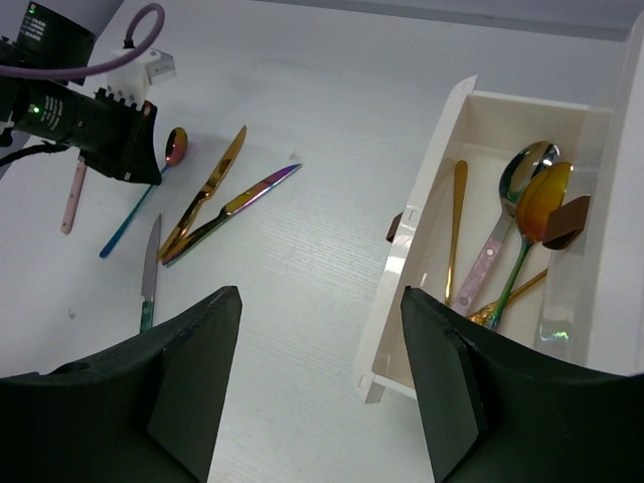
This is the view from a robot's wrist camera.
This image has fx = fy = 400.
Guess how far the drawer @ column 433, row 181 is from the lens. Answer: Roughly 300 millimetres.
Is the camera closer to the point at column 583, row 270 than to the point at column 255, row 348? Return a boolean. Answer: true
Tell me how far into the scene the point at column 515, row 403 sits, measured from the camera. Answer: Roughly 60 millimetres from the viewpoint.
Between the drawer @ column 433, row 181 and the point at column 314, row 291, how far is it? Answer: About 200 millimetres, straight-line.
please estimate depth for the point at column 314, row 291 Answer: It's about 445 millimetres away.
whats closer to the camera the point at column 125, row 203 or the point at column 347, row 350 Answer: The point at column 347, row 350, it seems.
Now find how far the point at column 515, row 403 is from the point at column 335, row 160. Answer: Around 458 millimetres.
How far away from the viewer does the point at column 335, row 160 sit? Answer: 501 millimetres or so.
